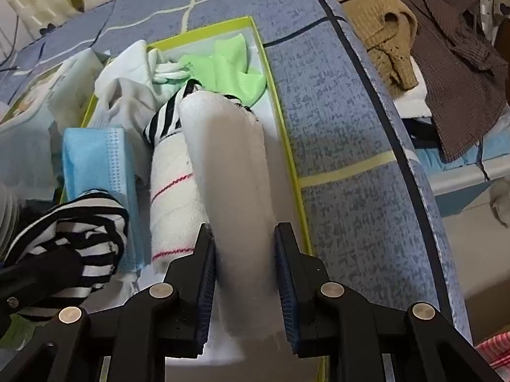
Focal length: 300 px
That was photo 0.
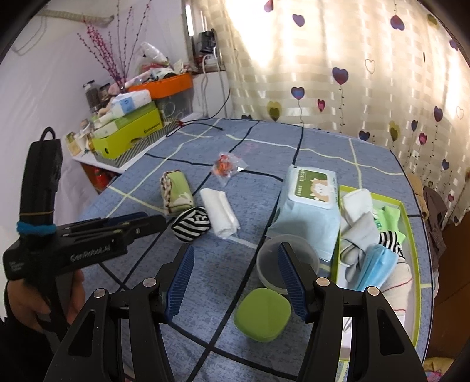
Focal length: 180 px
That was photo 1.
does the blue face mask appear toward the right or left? right
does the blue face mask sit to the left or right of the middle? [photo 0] left
